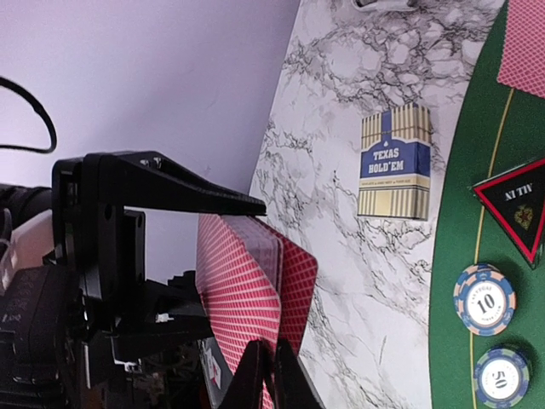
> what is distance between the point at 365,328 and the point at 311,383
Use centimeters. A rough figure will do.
13 cm
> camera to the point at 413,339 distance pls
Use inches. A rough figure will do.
8 in
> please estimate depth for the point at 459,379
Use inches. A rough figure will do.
6 in
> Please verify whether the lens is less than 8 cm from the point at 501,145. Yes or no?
no
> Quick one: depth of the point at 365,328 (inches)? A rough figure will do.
10 in
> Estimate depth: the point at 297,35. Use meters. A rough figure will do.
0.44 m
